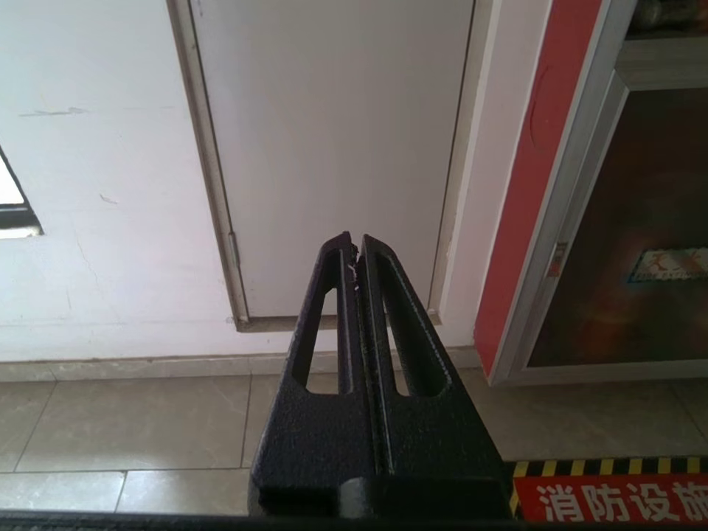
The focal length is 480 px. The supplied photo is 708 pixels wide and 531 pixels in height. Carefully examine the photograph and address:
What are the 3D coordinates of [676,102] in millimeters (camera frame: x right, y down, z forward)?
(496, -253, 786)

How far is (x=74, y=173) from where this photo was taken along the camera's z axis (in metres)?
0.992

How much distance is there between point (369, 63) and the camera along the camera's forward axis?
3.030 ft

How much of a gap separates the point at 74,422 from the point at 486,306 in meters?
1.196

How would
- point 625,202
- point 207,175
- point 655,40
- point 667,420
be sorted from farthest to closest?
point 667,420 > point 207,175 > point 625,202 > point 655,40

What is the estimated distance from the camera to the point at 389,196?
111.8 cm

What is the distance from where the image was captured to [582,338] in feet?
3.777

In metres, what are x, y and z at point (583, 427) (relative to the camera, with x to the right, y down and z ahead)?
(0.605, 0.429, 1.316)

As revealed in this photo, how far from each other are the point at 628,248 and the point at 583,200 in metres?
0.172

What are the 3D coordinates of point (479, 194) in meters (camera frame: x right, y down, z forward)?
(0.274, -0.157, 1.085)

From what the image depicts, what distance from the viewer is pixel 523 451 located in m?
1.269

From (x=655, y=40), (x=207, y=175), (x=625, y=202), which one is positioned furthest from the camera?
(x=207, y=175)

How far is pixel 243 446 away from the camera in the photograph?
126.6 centimetres

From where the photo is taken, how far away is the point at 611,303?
1.081 m

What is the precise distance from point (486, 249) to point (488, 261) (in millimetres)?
38

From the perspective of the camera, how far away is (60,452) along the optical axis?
4.115 feet

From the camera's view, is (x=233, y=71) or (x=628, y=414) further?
(x=628, y=414)

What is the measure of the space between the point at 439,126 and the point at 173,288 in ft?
2.508

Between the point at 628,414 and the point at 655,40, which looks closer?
the point at 655,40

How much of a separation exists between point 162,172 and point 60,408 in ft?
2.808

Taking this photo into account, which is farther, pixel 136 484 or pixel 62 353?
pixel 62 353

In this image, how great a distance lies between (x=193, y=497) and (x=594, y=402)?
3.606ft

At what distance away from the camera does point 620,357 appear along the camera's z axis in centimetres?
120.6
